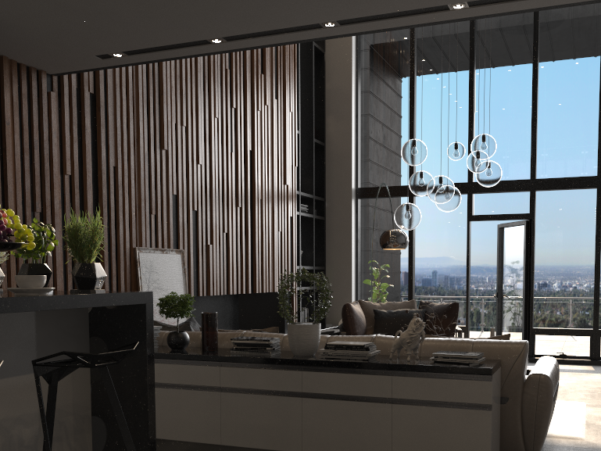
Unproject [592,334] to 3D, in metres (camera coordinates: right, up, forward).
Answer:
(3.96, -1.47, 9.03)

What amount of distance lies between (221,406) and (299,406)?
1.82 feet

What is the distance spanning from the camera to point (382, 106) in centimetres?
1051

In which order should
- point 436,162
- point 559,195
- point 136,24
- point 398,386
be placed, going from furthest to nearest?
point 436,162
point 559,195
point 136,24
point 398,386

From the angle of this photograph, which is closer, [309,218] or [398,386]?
[398,386]

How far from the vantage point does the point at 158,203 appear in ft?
20.5

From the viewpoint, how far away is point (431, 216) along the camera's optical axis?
10098 mm

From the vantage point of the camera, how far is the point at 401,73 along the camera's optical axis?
34.2ft

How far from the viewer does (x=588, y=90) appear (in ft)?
30.8

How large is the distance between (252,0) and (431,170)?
6.73 m

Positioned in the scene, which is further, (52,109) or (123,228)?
(123,228)

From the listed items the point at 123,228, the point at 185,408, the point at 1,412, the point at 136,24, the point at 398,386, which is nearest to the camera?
the point at 1,412

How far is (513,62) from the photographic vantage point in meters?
9.80

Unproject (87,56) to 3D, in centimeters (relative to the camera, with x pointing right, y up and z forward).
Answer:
(-139, 109, 474)

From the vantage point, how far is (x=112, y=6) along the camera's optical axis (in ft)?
12.8

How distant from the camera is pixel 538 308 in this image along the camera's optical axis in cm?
940

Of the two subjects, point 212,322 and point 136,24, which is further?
point 212,322

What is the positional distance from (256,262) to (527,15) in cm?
523

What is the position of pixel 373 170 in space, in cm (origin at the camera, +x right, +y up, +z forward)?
(111, 81, 1050)

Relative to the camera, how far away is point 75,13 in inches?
157

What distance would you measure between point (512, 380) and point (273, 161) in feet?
16.4

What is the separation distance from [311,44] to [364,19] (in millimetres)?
6310

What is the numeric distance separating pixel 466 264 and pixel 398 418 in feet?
20.2
